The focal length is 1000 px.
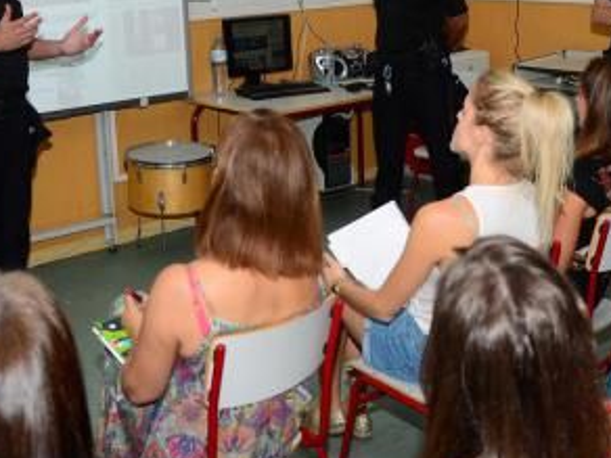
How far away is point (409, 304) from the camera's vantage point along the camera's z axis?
2.43m

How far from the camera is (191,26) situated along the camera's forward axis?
16.9ft

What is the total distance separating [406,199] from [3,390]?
4676 millimetres

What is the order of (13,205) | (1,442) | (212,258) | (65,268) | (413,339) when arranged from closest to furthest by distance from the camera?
(1,442)
(212,258)
(413,339)
(13,205)
(65,268)

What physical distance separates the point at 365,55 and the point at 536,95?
3.31 meters

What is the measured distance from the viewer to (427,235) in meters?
2.26

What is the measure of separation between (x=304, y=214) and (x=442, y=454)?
0.88 meters

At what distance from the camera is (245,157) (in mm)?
2022

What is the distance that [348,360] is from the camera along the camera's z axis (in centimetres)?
289

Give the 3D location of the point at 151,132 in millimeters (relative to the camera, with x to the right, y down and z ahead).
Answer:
(-799, -503, 5191)

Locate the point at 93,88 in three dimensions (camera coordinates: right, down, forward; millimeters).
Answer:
(-1005, -666, 4725)

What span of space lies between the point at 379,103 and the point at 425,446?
384cm

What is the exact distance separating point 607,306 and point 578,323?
1871 mm

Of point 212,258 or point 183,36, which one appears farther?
point 183,36

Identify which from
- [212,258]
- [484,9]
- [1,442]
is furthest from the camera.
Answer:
[484,9]

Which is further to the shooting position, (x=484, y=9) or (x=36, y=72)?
(x=484, y=9)

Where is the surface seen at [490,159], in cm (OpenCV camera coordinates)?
(45, -17, 238)

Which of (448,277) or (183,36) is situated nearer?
(448,277)

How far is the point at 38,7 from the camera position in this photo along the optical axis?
4.45 meters

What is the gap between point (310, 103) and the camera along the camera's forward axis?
16.1ft

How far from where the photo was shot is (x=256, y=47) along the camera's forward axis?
5279mm

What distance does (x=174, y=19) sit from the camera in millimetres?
4958

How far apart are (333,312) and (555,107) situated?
75 centimetres
